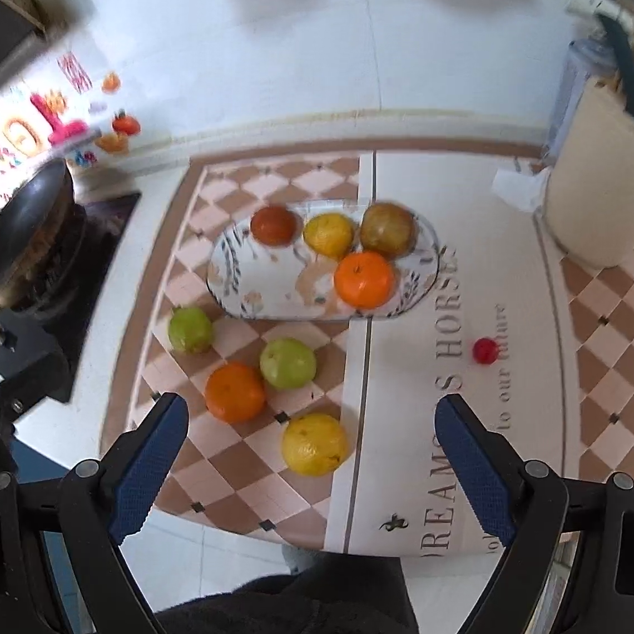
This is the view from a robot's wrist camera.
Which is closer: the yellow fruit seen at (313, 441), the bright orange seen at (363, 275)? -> yellow fruit
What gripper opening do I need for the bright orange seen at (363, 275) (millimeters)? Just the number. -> 63
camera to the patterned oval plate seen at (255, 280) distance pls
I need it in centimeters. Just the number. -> 42.3
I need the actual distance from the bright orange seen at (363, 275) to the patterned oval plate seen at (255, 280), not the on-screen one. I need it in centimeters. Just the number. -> 14.6
